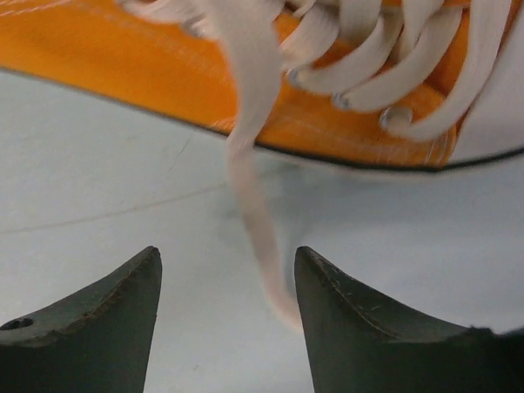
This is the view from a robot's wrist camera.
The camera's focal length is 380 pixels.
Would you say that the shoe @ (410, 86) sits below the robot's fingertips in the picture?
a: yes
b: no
b
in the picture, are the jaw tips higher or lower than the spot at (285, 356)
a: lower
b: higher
b
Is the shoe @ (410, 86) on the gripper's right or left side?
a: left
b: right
b
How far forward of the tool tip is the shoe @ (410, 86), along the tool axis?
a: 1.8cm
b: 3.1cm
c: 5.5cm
a
